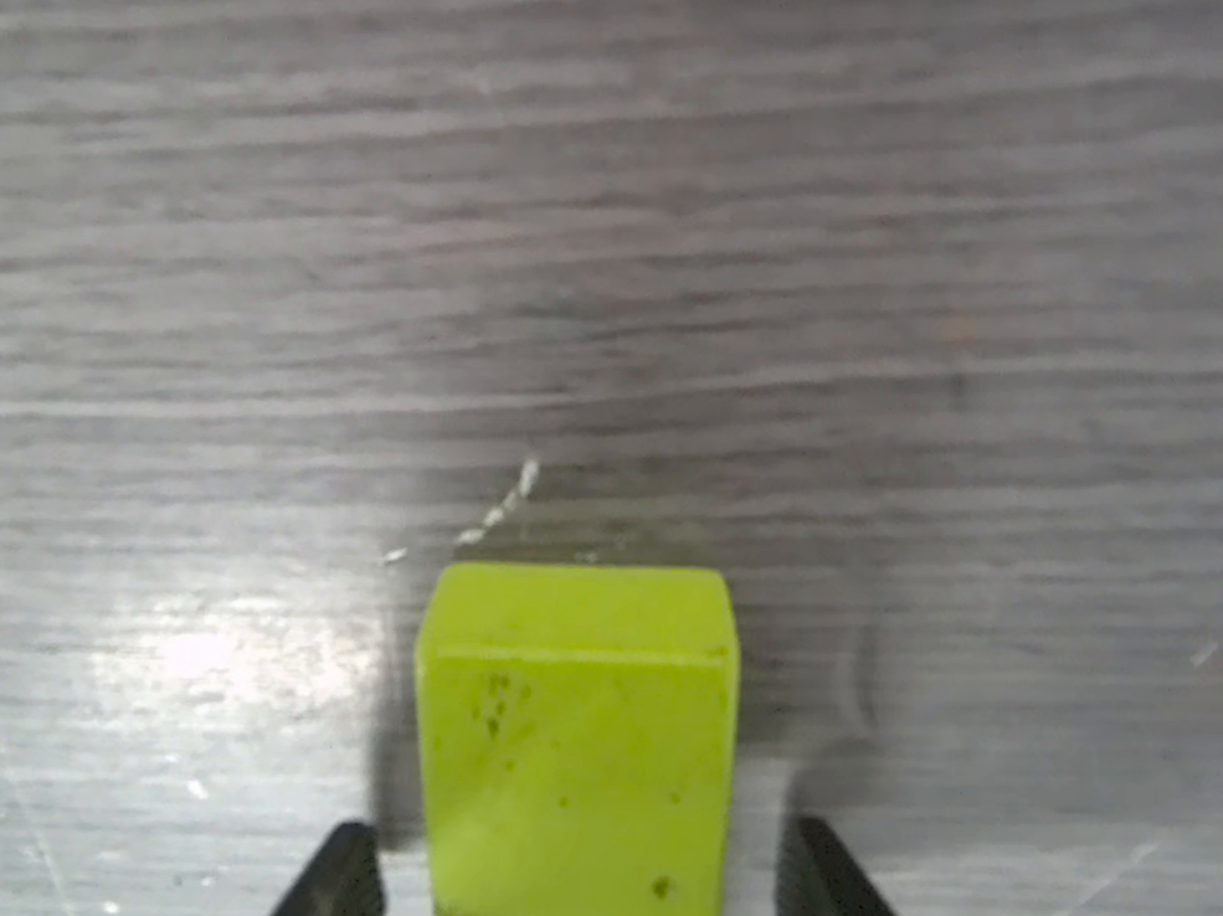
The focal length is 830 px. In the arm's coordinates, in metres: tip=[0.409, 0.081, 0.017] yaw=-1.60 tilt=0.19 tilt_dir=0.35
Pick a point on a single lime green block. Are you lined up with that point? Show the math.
Single lime green block: at (573, 742)
Where the gripper would land: (603, 860)
Error right in the picture ≈ -0.001 m
Error up in the picture ≈ 0.027 m
Picture right, in the arm's axes = (cos(yaw), sin(yaw)) = (cos(-1.60), sin(-1.60)) = (-0.029, -1.000)
Picture up, in the arm's axes = (-sin(yaw), cos(yaw)) = (1.000, -0.029)
Move = error right × picture right + error up × picture up = -0.001 × (-0.029, -1.000) + 0.027 × (1.000, -0.029) = (0.027, 0.000) m
Target = tip + move = (0.409, 0.081) + (0.027, 0.000) = (0.436, 0.081) m
Length of the move = √(0.027² + 0.000²) = 0.027 m
Lined up (within 0.02 m)? 0.027 ≥ 0.02, so no
